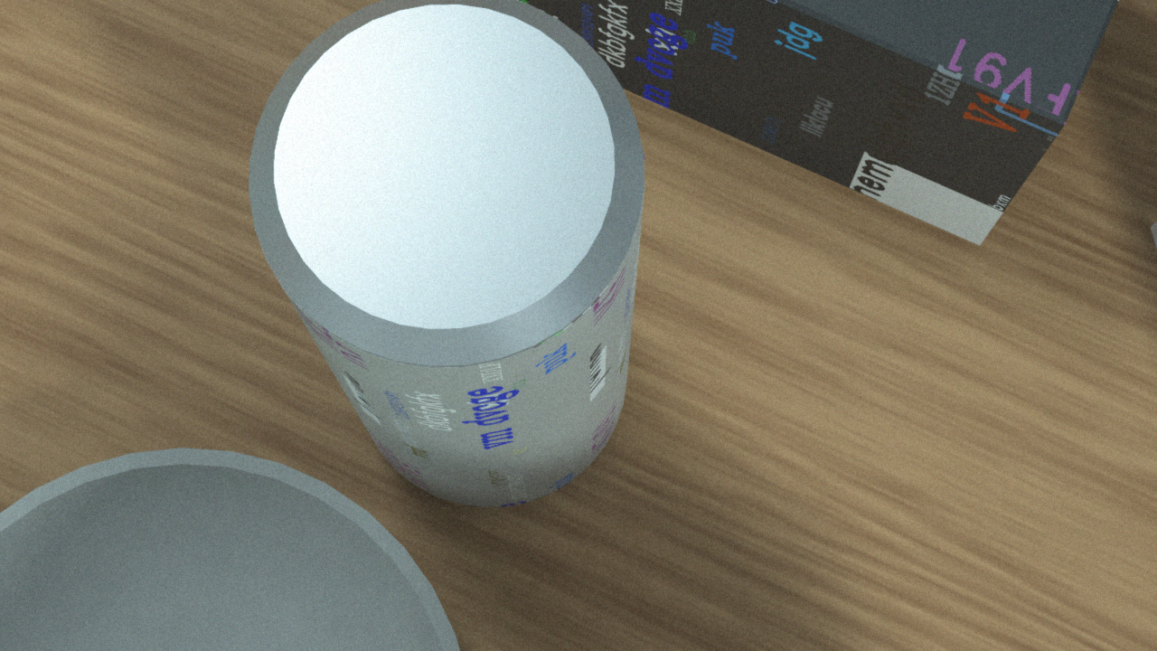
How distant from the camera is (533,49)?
260 mm

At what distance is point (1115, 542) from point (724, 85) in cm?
11.7

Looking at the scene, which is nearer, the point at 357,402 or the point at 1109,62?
the point at 357,402

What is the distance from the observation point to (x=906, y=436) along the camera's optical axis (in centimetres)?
38.4

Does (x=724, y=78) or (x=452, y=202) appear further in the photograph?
(x=724, y=78)

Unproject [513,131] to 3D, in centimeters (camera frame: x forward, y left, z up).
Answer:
(25.7, 0.9, 2.6)

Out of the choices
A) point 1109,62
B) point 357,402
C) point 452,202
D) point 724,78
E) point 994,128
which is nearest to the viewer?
point 452,202

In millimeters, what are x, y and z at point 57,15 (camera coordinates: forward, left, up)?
(405, 109, 64)

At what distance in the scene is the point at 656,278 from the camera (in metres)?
0.391

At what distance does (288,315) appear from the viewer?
390 mm

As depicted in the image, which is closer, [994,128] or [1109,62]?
[994,128]

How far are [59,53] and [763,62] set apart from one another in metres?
0.150

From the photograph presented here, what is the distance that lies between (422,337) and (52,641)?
6.01 inches

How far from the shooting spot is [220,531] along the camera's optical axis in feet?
1.210

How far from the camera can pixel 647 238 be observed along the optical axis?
39.3 centimetres

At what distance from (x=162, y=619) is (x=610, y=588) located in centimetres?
8.6

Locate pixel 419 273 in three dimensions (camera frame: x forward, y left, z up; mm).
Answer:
(253, 21, 7)

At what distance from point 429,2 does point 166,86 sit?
15.3 centimetres

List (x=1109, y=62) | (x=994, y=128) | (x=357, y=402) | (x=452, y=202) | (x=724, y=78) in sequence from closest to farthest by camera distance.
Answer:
(x=452, y=202)
(x=357, y=402)
(x=994, y=128)
(x=724, y=78)
(x=1109, y=62)

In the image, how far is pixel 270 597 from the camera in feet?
1.219

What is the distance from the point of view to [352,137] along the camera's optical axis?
25.7 cm

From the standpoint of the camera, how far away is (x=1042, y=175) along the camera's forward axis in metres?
0.396

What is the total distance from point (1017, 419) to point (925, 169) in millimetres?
55
